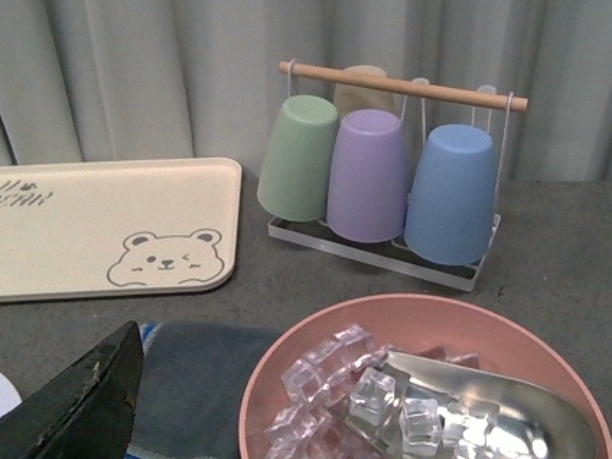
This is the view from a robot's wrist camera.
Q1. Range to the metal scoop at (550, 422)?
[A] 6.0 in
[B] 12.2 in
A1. B

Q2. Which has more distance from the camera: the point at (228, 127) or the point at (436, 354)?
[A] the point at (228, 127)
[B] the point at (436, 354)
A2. A

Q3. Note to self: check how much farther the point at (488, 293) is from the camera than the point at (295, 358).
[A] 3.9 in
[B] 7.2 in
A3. B

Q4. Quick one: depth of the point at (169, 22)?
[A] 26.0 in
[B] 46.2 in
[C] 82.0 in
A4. A

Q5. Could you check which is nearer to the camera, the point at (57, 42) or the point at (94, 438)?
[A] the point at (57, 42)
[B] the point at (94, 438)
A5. B

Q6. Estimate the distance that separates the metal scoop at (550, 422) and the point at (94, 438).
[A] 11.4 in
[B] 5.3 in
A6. A

